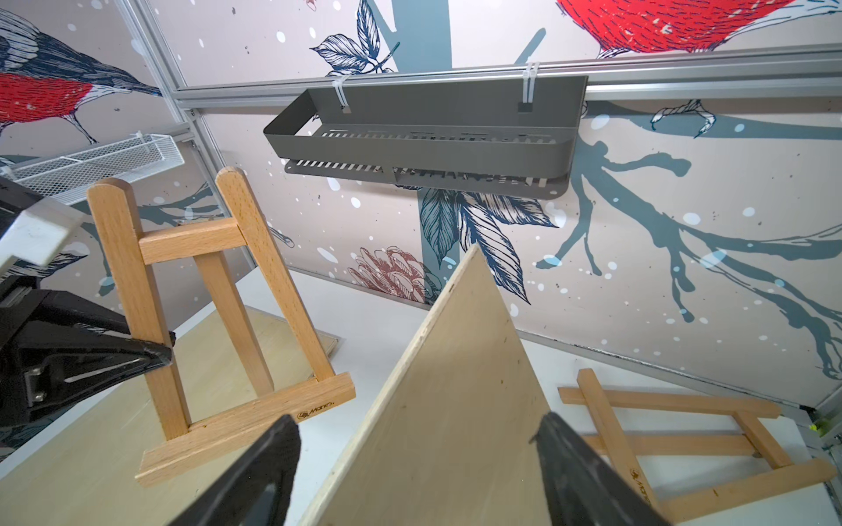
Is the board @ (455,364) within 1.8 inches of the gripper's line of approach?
No.

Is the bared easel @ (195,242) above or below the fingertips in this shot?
Above.

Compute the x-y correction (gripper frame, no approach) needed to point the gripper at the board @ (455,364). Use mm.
Right 24 millimeters / down 65 millimeters.

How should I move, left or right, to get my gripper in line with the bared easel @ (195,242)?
Left.

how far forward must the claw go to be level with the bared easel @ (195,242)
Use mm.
Around 142 millimeters.

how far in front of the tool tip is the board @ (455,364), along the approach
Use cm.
Around 9.2 centimeters.

